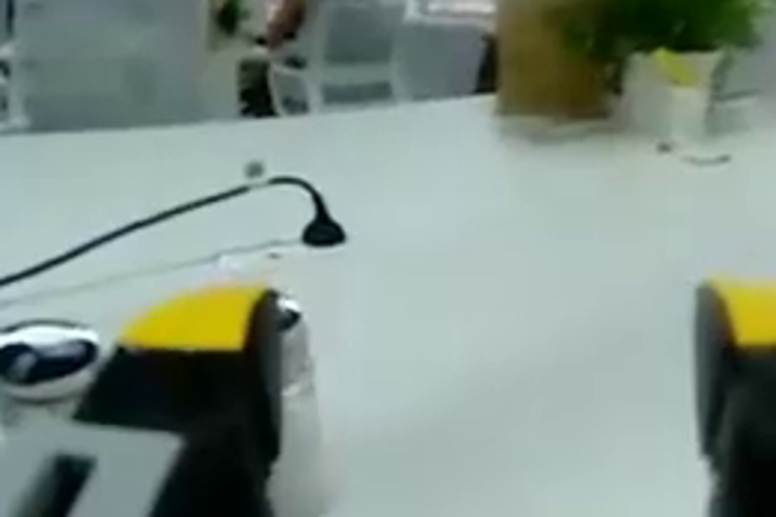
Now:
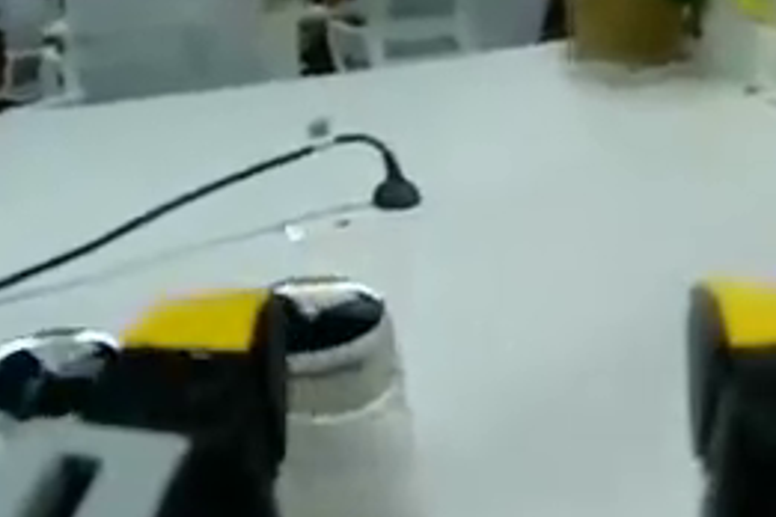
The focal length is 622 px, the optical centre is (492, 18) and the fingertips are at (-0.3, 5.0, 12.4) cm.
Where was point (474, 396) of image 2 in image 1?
[387, 404]
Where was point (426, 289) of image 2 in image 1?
[352, 315]
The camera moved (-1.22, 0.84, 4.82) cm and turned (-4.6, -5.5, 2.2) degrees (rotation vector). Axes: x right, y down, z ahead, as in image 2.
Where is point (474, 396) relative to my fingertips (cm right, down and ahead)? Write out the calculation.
Match in image 1: (387, 404)
Lens distortion: too large to triangulate
Depth ≈ 23.3 cm
Right of the camera ≈ -0.8 cm
Down from the camera ≈ 16.4 cm
Offset = (right, down, depth) - fingertips = (-0.8, 16.4, 23.3) - (-0.3, 5.0, 12.4) = (-0.5, 11.4, 10.9) cm
Would closing now pinch that exact spot? no
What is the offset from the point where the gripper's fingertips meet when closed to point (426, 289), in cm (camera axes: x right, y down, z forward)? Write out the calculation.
Match in image 1: (352, 315)
Lens distortion: too large to triangulate
Depth ≈ 33.1 cm
Right of the camera ≈ -3.8 cm
Down from the camera ≈ 15.5 cm
Offset = (right, down, depth) - fingertips = (-3.8, 15.5, 33.1) - (-0.3, 5.0, 12.4) = (-3.5, 10.5, 20.7) cm
Would closing now pinch that exact spot? no
